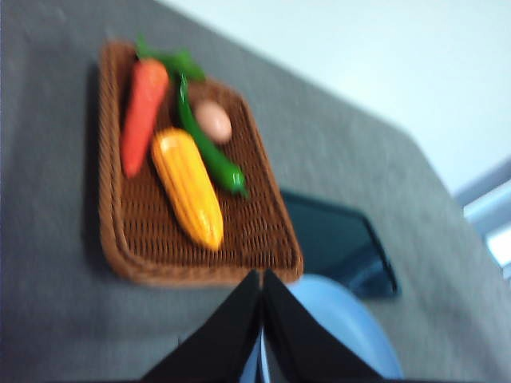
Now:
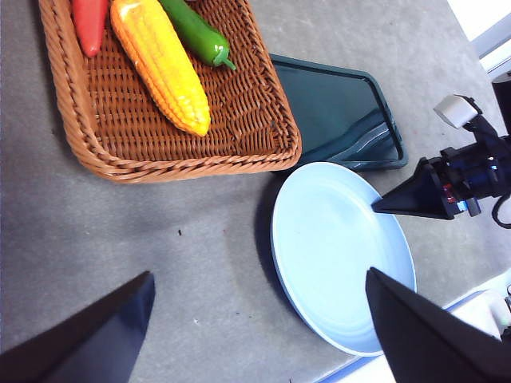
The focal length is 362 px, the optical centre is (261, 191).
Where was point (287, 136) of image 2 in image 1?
[290, 255]
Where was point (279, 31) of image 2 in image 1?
[285, 173]
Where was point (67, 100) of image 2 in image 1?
[107, 207]
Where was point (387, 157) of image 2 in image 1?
[382, 288]
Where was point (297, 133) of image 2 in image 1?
[299, 254]
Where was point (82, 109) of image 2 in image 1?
[118, 216]
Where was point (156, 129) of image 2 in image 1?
[172, 239]
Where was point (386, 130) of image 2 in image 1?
[379, 262]
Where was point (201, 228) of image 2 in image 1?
hidden
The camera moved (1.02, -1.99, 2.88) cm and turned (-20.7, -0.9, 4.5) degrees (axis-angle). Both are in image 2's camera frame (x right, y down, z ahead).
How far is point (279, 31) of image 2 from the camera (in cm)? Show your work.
Same point in image 1: (285, 173)
Lens distortion: small
Corrected for the turn = (285, 173) rotated by (20.7, 0.9, -4.5) degrees = (286, 31)
Shift in x = 286 - 279 = 7 px, too small to triangulate
Depth: about 50.2 cm
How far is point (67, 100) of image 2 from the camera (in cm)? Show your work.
Same point in image 1: (107, 207)
Lens distortion: small
Corrected for the turn = (107, 207) rotated by (20.7, 0.9, -4.5) degrees = (103, 85)
Shift in x = 103 - 67 = 36 px
Pixels from centre = 103 - 261 = -158 px
Depth = (focal length * move right - pixels from centre * move ahead) / shift = (362 * 1.02 - (-158) * 2.88) / 36 = (369.24 - (-455.04)) / 36 = 824.28 / 36 = 22.9 cm
